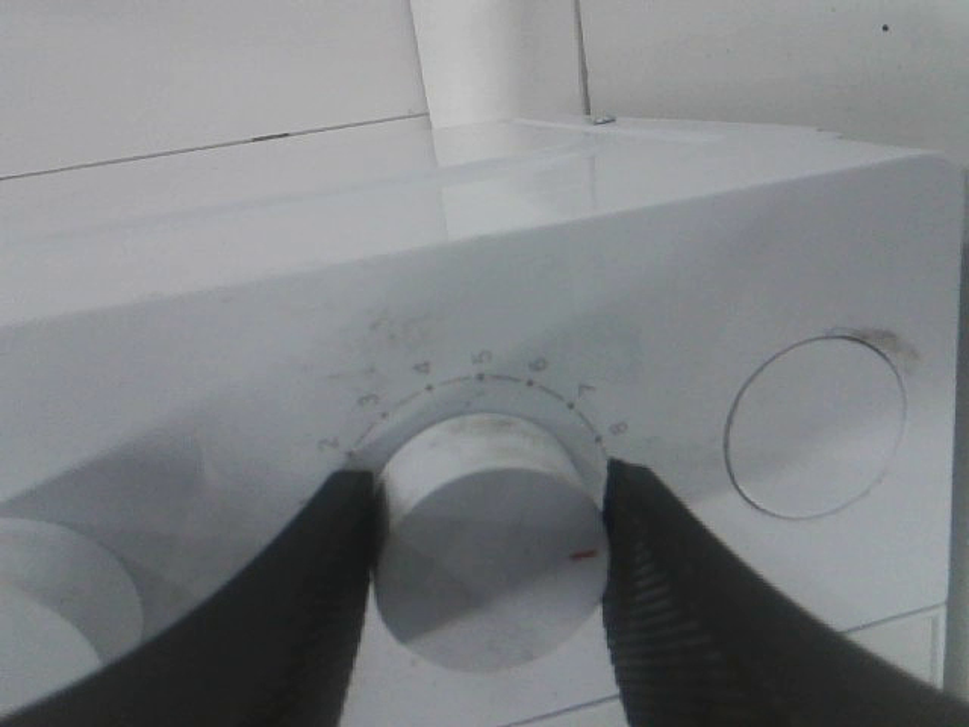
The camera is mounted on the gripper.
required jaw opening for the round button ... 3.6 centimeters
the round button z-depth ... 13.8 centimeters
